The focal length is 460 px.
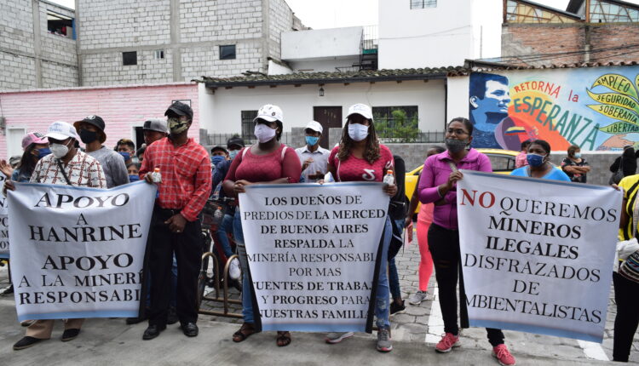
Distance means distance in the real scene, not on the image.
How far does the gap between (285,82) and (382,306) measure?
15.3m

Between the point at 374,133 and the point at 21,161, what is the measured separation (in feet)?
12.2

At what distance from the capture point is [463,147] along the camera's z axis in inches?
139

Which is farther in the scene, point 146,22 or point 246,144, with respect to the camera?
point 146,22

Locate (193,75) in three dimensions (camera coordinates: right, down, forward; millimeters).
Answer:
(-7357, -6310, 27016)

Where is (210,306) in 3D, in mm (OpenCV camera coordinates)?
(-1162, 1326, 4938)

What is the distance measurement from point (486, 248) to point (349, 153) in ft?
4.22

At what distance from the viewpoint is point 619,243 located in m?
3.20

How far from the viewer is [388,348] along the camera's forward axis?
139 inches

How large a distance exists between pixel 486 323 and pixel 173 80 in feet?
87.7

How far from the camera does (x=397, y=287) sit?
4.66 meters

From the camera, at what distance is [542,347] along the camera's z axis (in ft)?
12.8

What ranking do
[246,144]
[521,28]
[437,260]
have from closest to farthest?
1. [437,260]
2. [246,144]
3. [521,28]

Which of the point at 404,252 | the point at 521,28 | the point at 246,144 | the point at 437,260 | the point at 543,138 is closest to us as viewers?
the point at 437,260

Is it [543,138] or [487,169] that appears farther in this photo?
[543,138]

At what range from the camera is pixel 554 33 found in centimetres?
2548

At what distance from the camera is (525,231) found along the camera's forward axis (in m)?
3.34

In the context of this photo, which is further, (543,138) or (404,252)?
(543,138)

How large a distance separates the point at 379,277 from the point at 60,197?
266 centimetres

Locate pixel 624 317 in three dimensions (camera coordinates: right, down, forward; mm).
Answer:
(2156, 956, 3266)

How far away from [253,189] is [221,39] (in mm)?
24832

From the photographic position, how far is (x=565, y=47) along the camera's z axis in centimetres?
2547

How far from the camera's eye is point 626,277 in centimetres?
312
